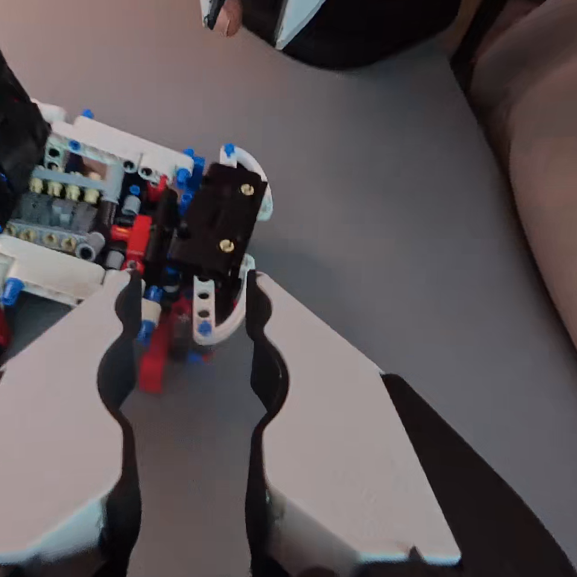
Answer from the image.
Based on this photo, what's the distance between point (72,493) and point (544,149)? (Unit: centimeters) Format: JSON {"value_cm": 27.9}
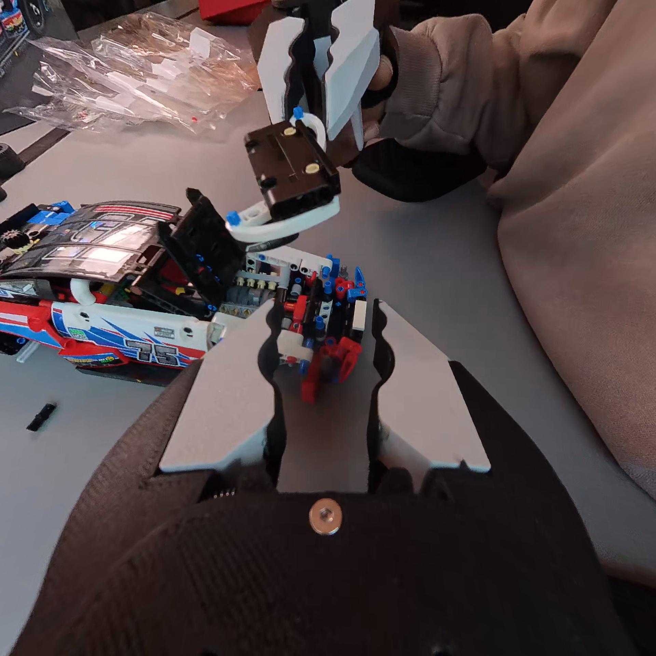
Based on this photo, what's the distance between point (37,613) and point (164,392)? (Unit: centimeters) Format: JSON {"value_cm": 4.6}
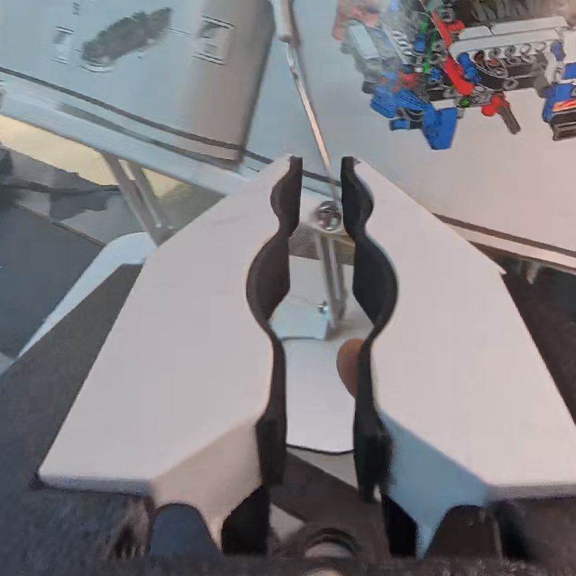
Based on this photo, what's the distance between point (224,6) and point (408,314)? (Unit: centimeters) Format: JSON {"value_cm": 17.6}
